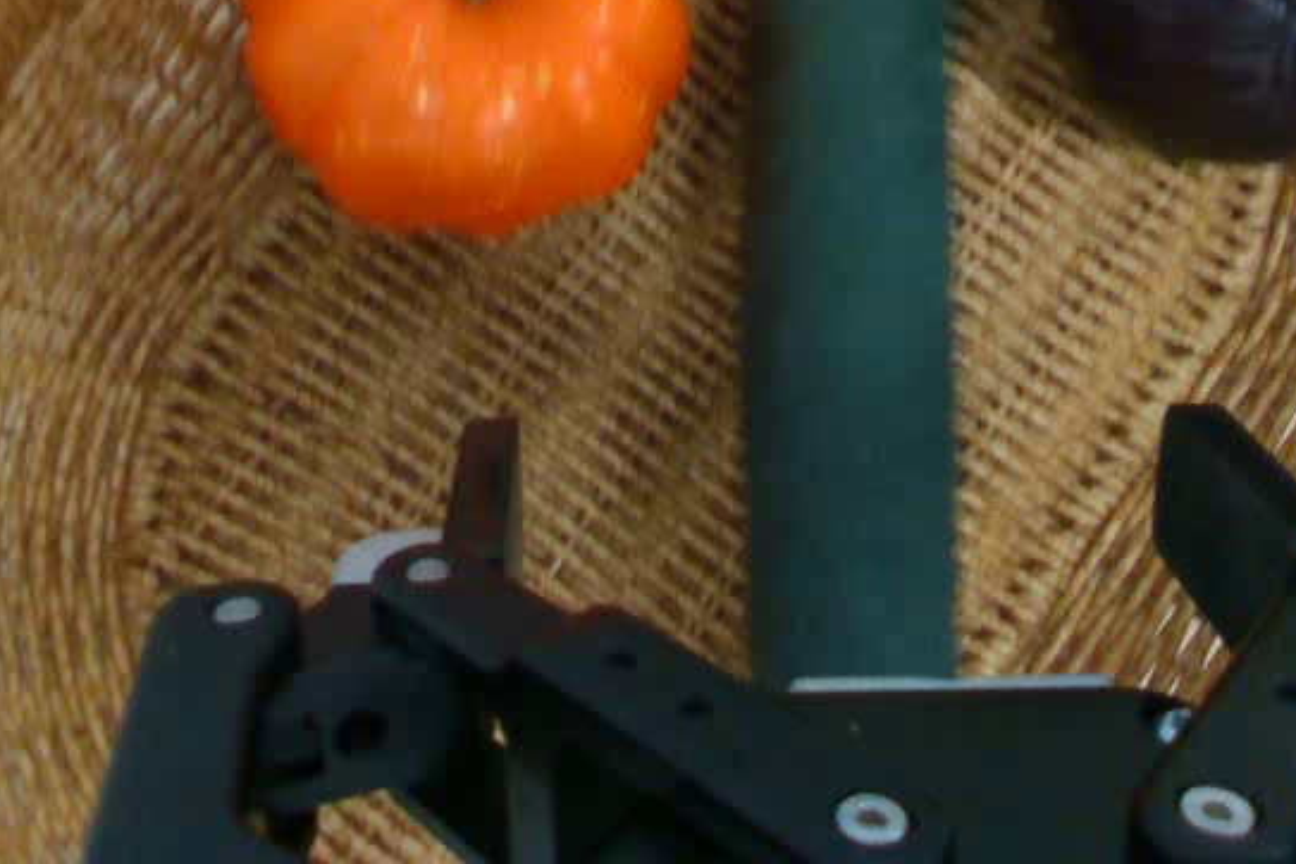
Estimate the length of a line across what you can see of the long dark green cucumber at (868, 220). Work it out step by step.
Real span ≈ 3.4 cm
Edge pixels: (747, 221), (947, 220)
Span in pixels = √((947 - 747)² + (221 - 220)²) = 200 px
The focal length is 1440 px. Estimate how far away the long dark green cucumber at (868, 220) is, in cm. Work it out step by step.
Depth = focal length × real span / span in pixels = 1440 × 3.4 / 200 = 24.5 cm
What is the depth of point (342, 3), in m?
0.23
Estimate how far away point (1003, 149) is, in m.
0.29
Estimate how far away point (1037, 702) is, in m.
0.12
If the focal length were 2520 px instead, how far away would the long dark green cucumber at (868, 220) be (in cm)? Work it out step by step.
Depth = focal length × real span / span in pixels = 2520 × 3.4 / 200 = 42.8 cm
